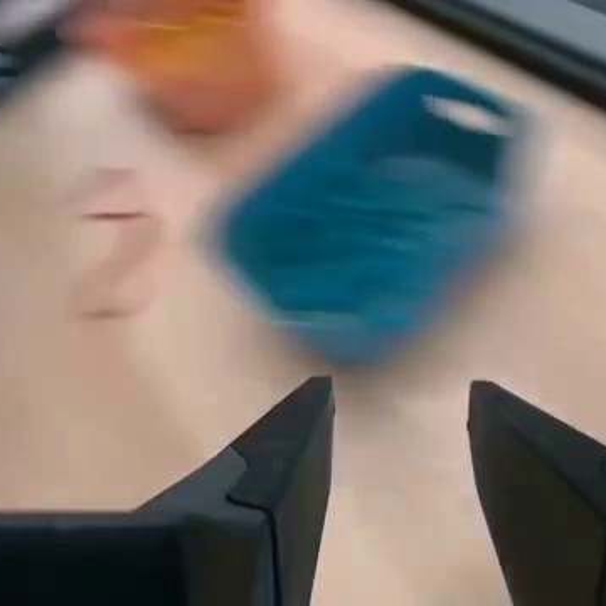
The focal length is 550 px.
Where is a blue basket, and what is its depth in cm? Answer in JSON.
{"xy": [354, 236], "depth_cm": 30.8}
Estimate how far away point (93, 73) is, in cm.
49.4
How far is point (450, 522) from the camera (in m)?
0.227
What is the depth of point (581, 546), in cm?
6.5
